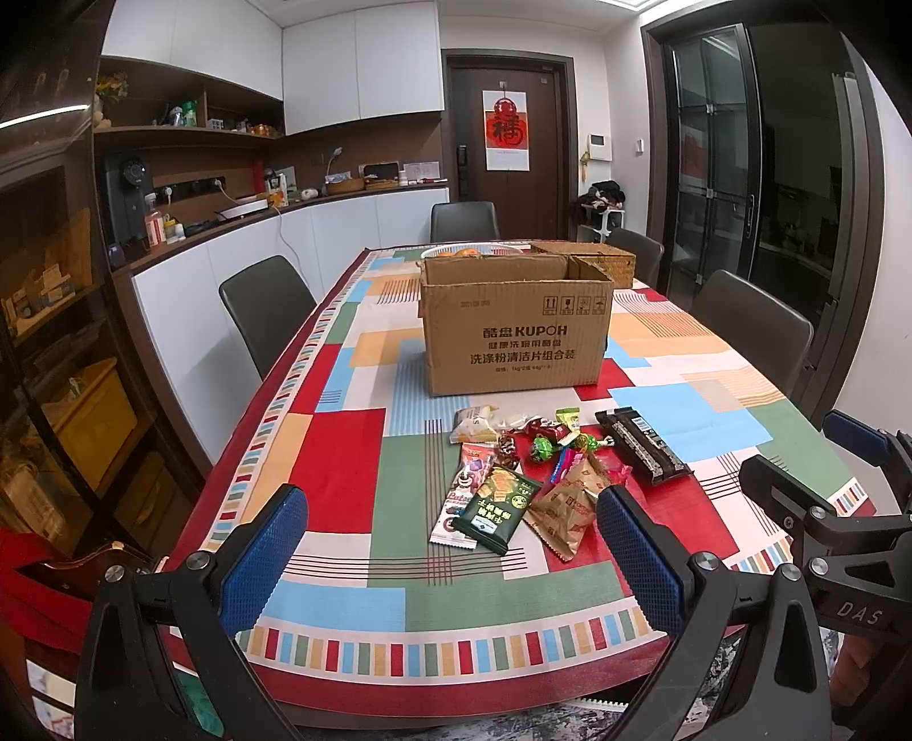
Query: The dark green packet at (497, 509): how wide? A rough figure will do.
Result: 5 centimeters.
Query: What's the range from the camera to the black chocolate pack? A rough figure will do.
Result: 33 centimeters.
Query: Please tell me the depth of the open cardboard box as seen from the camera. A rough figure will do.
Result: 40 centimeters.
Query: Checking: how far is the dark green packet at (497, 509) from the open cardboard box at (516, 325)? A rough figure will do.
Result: 21 centimeters.
